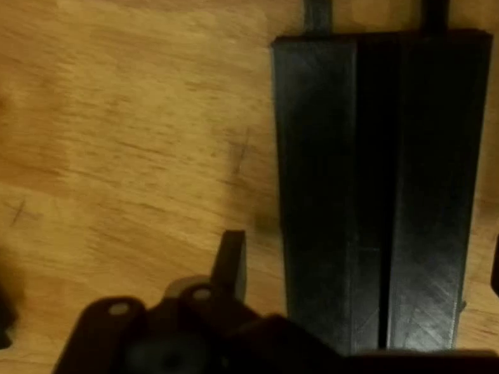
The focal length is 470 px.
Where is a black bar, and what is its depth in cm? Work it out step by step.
Pixel: (374, 187)
Edge pixels: (278, 173), (478, 167)
Apparent size = √((478 − 278)² + (173 − 167)²) = 200 px
Physical size ≈ 6.4 cm
Depth = focal length × physical size / apparent size = 470 × 6.4 / 200 = 15.0 cm
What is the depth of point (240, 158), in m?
0.172
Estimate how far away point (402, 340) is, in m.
0.174
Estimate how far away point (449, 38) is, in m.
0.134
